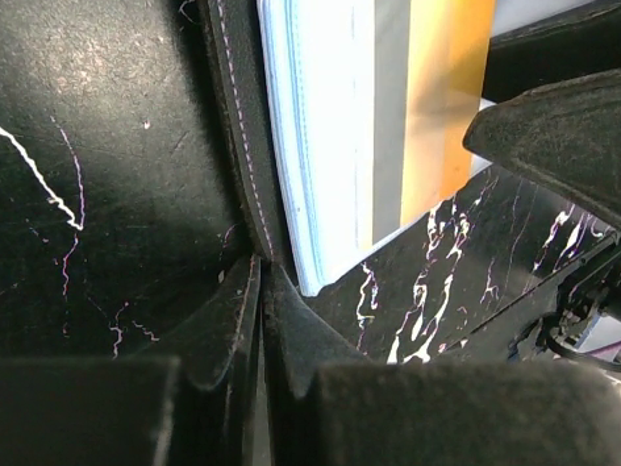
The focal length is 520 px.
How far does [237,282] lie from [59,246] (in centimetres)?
4.1

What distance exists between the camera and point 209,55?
0.343 feet

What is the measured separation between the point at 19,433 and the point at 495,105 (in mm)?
127

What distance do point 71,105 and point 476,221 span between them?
19.0 centimetres

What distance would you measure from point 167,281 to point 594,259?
384 mm

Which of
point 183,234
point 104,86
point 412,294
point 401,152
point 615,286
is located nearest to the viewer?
point 104,86

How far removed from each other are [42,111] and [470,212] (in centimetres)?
18.5

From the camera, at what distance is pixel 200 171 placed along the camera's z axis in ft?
0.40

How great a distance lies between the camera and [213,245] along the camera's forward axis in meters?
0.14

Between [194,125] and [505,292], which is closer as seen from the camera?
[194,125]

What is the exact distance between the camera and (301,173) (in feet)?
0.43

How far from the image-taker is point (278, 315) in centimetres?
10.2

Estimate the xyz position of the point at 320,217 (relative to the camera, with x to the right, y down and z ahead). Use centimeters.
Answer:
(0.2, -0.4, 14.2)

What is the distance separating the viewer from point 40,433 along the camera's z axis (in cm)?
3.1

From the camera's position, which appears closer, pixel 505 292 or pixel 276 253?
pixel 276 253

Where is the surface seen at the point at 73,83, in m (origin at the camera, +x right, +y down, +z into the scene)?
(-0.045, -0.028, 0.092)

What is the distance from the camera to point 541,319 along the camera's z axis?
396 mm

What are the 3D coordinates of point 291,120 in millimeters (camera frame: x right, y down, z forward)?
(-5, -26, 119)

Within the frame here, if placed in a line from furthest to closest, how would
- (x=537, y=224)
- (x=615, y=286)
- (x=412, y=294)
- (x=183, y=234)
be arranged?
(x=615, y=286), (x=537, y=224), (x=412, y=294), (x=183, y=234)

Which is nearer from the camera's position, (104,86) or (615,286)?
(104,86)

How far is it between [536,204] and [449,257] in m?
0.07

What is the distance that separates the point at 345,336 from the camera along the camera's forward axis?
8.18 inches

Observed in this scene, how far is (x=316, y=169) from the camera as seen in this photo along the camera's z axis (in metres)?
0.13
